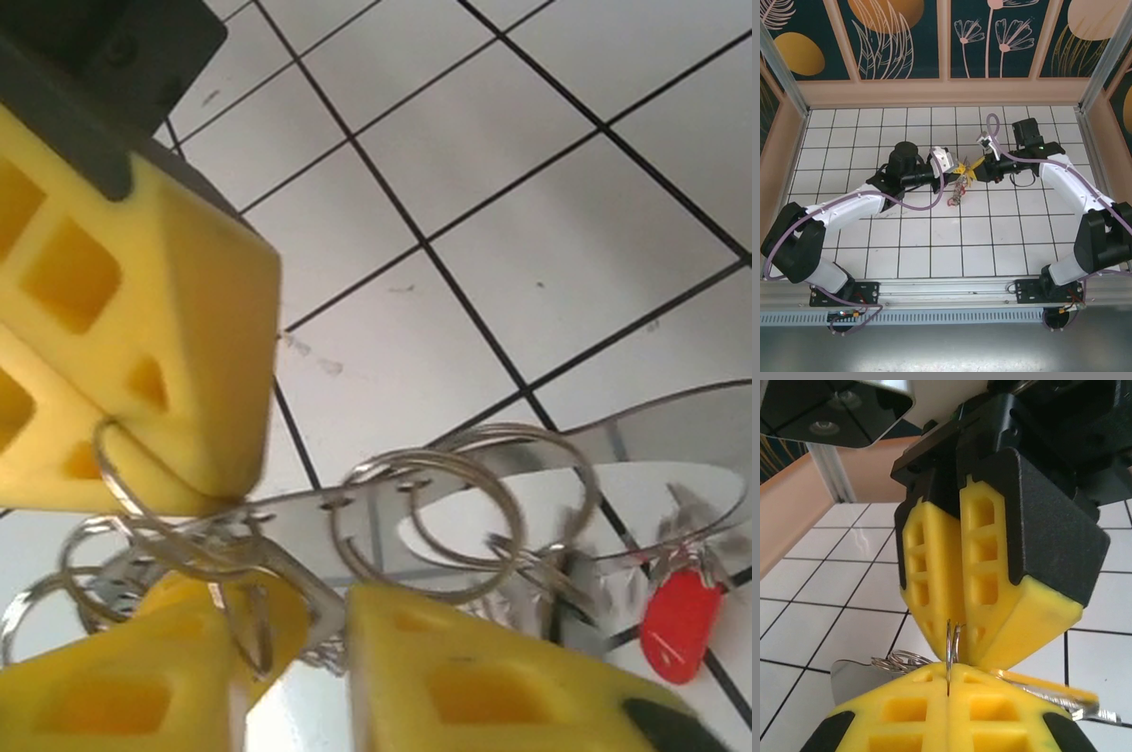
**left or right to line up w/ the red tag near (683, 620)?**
right

